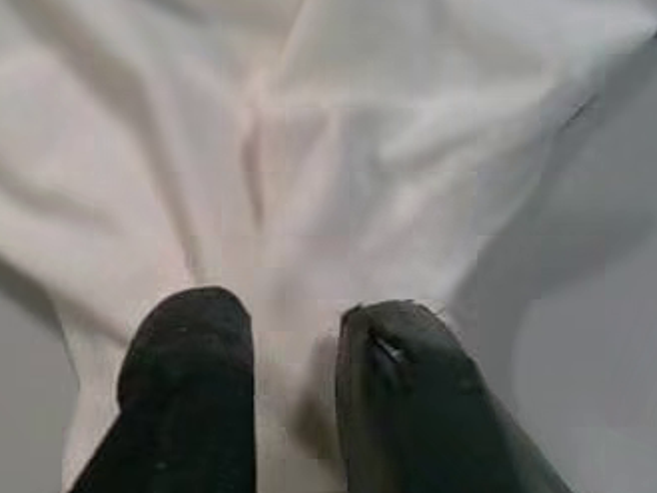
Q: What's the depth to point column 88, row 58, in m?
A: 0.160m
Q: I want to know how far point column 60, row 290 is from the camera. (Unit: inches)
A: 5.8in
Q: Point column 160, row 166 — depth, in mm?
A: 148mm
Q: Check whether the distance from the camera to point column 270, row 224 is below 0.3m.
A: Yes
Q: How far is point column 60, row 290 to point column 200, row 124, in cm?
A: 4.1cm
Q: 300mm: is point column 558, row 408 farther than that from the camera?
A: No
